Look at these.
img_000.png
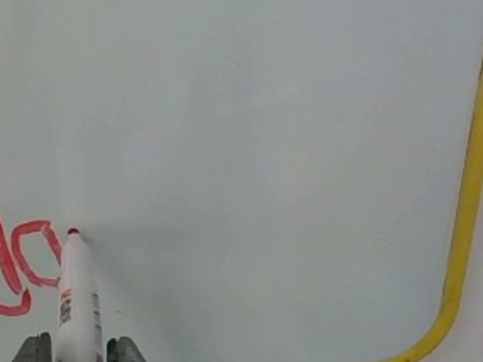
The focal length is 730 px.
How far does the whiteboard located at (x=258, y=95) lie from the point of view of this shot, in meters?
0.215 metres.
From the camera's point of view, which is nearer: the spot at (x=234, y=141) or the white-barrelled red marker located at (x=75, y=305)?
The white-barrelled red marker located at (x=75, y=305).
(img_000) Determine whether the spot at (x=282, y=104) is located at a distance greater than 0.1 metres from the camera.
Yes.
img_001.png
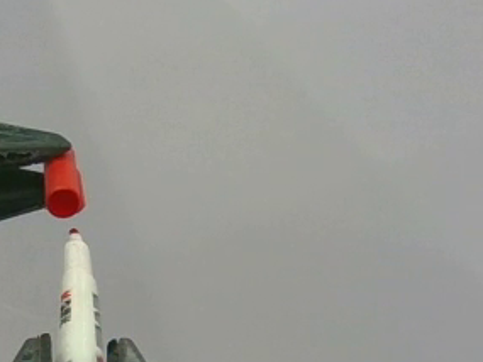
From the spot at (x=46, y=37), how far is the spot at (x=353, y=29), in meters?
0.337 metres.
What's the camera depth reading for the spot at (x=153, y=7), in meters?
0.826 metres.
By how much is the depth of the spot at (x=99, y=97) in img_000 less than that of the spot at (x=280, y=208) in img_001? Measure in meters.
0.591 metres.
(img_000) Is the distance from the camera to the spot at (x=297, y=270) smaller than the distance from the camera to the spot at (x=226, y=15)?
No.
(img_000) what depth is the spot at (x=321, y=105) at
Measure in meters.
0.221 metres.
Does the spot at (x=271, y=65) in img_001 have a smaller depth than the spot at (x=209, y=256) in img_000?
No.
